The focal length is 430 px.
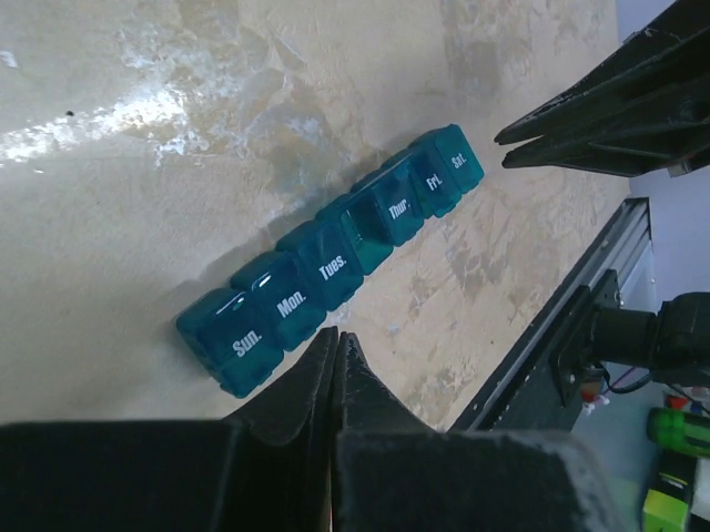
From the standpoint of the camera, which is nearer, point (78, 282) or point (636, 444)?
point (78, 282)

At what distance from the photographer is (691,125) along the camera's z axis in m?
0.176

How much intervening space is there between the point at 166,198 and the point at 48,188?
4.0 cm

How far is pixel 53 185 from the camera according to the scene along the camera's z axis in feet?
0.484

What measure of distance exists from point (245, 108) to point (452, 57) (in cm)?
17.6

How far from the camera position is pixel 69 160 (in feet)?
0.493

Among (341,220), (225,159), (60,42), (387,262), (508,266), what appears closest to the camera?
(60,42)

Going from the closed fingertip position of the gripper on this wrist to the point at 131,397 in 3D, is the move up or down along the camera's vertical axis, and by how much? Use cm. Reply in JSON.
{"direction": "down", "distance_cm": 2.6}

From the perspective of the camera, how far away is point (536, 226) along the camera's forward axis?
0.413m

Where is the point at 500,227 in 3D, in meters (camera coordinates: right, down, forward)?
(0.118, -0.035, 0.366)

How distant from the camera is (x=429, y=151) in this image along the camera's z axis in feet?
0.824

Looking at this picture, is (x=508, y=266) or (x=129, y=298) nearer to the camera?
(x=129, y=298)

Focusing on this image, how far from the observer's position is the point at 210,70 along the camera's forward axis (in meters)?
0.183

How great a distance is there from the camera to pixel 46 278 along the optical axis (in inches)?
5.81

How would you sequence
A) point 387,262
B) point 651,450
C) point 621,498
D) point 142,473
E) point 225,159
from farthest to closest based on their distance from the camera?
point 651,450 > point 621,498 > point 387,262 > point 225,159 > point 142,473

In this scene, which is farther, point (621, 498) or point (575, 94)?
point (621, 498)

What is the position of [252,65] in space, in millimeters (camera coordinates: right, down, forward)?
(-50, -93, 197)

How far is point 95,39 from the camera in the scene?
15.4 centimetres

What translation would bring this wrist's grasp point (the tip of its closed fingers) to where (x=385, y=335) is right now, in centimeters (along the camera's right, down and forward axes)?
(2.3, 1.7, 12.3)

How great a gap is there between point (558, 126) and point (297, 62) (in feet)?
0.427

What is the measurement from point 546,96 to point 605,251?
0.246 metres

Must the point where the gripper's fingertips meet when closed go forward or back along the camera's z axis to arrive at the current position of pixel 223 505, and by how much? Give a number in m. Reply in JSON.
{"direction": "back", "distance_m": 0.114}

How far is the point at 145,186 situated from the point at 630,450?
0.780 meters

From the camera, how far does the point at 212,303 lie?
0.567 ft

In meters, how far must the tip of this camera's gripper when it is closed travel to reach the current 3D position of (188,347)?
0.076

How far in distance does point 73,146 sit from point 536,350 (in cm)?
41.2

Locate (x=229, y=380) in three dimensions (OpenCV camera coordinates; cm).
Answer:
(-5.3, 4.4, 17.1)
